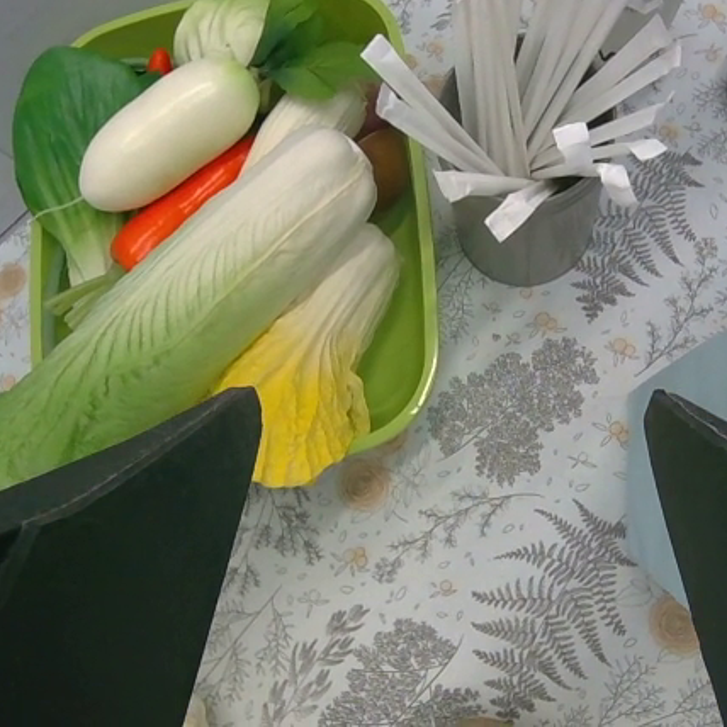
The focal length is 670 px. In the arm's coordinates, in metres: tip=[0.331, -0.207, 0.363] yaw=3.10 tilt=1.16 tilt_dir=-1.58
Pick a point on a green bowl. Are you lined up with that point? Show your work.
Green bowl: at (398, 362)
Going straight down, the gripper lands at: (494, 483)
Offset right in the image ≈ -0.072 m
Offset up in the image ≈ 0.088 m
Image right, in the arm's axes = (cos(yaw), sin(yaw)) = (cos(3.10), sin(3.10)) = (-0.999, 0.042)
Image up, in the arm's axes = (-sin(yaw), cos(yaw)) = (-0.042, -0.999)
Move = offset right * image right + offset up * image up = -0.072 * (-0.999, 0.042) + 0.088 * (-0.042, -0.999) = (0.068, -0.091) m
Target = tip + move = (0.331, -0.207) + (0.068, -0.091) = (0.399, -0.298) m
Distance to move = sqrt(0.068^2 + (-0.091)^2) = 0.114 m
Lined up (within 0.02 m)? 0.114 >= 0.02, so no
